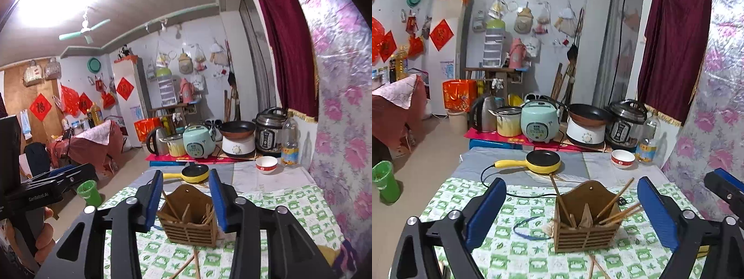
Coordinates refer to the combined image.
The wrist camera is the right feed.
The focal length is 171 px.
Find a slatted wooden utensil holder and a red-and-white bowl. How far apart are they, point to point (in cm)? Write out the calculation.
Slatted wooden utensil holder: at (585, 232), depth ≈ 32.6 cm
Red-and-white bowl: at (623, 159), depth ≈ 78.2 cm
Gap across the image ≈ 23.1 cm
Depth gap = 78.2 - 32.6 = 45.6 cm
Total distance = √(gap across the image² + depth gap²) = √(23.1² + 45.6²) = 51.1 cm
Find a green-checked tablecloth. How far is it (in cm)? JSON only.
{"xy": [516, 262], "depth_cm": 29.9}
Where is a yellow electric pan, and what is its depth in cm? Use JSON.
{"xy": [544, 161], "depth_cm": 70.8}
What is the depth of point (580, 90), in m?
2.289
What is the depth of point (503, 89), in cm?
184.5
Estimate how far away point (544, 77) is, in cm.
231.4
